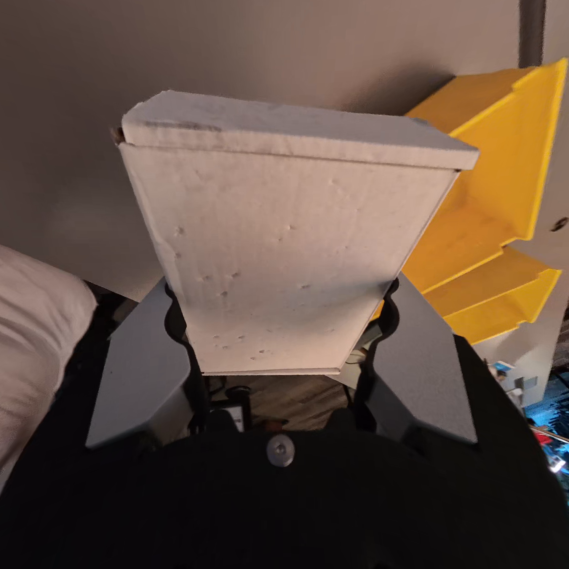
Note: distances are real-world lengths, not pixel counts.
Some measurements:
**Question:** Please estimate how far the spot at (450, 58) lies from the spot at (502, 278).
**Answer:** Around 421 mm.

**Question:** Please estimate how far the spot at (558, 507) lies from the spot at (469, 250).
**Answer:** Around 381 mm.

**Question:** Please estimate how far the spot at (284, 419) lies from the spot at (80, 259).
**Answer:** Around 3459 mm.

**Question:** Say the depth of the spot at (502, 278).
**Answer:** Around 483 mm.

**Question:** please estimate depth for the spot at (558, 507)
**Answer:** Around 45 mm.

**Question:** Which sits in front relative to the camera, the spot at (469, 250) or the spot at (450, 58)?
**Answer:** The spot at (450, 58).

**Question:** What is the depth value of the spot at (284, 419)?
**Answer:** Around 3227 mm.

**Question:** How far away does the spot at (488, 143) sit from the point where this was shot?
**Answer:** Around 274 mm.

